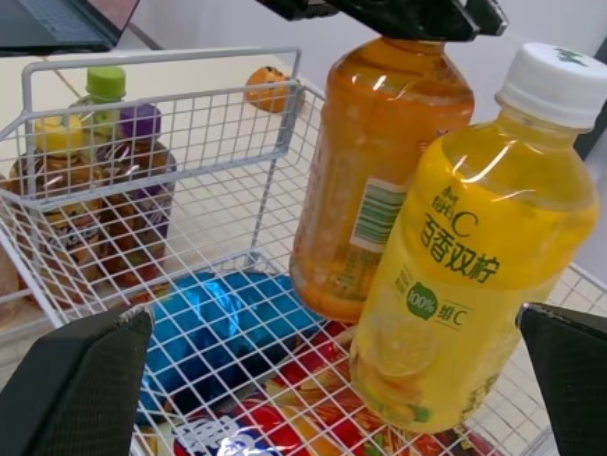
How wide should I open the fingers to get around the yellow bottle near (500,208)?
around 6 centimetres
Guess the length of the yellow bottle near (500,208).
around 17 centimetres
How much distance separates the camera from the yellow bottle near (500,208)?
around 17 centimetres
